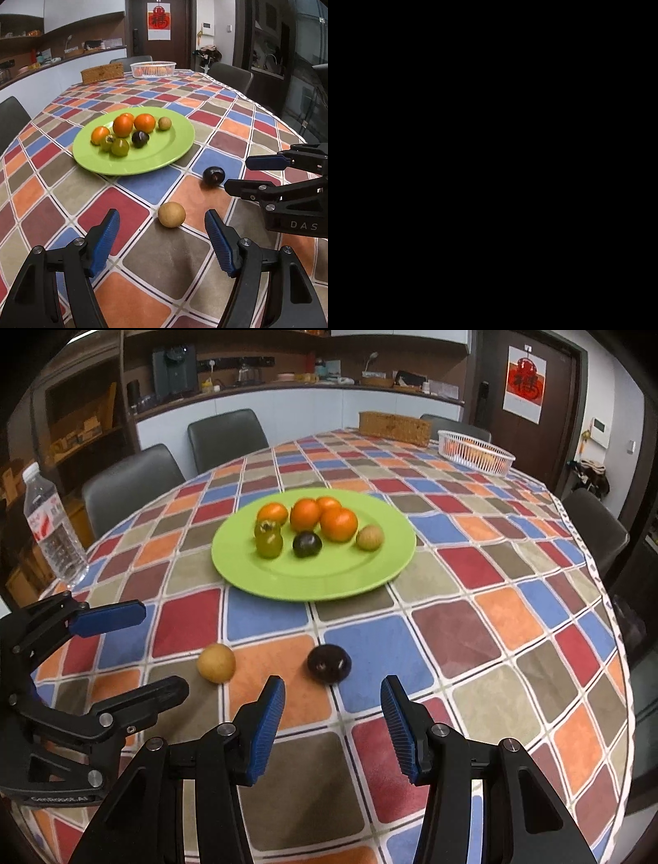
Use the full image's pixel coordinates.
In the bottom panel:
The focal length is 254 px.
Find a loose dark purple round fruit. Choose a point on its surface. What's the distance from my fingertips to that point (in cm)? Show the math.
Where the fingertips would meet: at (334, 682), depth ~ 12.9 cm
Loose dark purple round fruit: at (329, 663), depth ~ 15.6 cm
Ahead = object depth - fingertip depth = 15.6 - 12.9 = 2.7 cm
Right of the fingertips ~ -0.3 cm
Down from the fingertips ~ -0.5 cm
Total distance = sqrt(ahead**2 + right**2 + down**2) = sqrt(2.7**2 + (-0.3)**2 + (-0.5)**2) = 2.8 cm
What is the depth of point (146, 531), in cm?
32.5
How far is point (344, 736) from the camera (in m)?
0.144
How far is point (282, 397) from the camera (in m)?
1.026
